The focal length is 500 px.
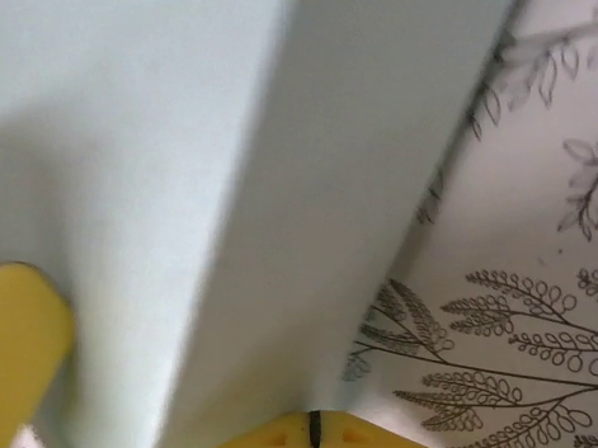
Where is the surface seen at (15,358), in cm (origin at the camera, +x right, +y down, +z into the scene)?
(-4.3, 2.0, 7.4)

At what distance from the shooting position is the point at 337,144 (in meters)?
0.066

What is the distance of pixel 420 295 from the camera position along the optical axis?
0.096 metres

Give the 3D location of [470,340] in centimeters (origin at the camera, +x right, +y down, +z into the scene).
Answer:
(3.1, 2.1, 8.9)

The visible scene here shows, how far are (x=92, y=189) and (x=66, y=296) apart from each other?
0.024m

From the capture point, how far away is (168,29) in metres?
0.065

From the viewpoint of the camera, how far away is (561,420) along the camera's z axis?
79mm

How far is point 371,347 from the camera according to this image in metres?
0.104

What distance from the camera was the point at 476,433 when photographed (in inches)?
3.50

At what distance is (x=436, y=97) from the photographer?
0.075 m

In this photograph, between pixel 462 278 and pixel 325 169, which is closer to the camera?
pixel 325 169

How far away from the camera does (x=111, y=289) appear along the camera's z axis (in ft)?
0.254

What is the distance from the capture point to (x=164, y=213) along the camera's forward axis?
0.068 meters

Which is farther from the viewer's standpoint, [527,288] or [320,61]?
[527,288]

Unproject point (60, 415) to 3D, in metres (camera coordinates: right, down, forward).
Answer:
(-0.048, 0.039, 0.098)

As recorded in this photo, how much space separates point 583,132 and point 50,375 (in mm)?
93

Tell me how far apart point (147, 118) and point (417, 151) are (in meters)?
0.040

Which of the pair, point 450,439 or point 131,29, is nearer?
point 131,29

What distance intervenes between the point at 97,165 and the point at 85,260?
0.054 ft

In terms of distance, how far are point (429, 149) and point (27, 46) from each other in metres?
0.079

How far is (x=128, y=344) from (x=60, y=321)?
0.054 feet
